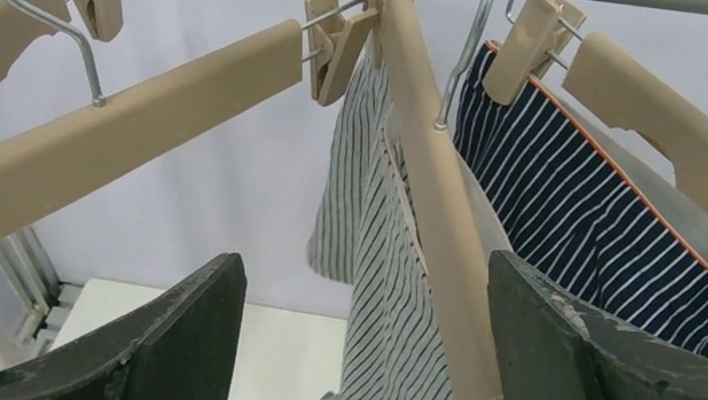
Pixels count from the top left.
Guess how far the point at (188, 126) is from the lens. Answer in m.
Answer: ~0.220 m.
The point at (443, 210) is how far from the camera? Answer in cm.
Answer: ~17.5 cm.
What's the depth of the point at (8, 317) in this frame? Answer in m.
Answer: ~0.655 m.
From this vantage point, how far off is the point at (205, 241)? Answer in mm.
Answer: ~613 mm.
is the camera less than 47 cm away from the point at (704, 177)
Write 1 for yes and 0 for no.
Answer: 1
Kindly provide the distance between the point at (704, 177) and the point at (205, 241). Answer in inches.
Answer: ~19.5 in.
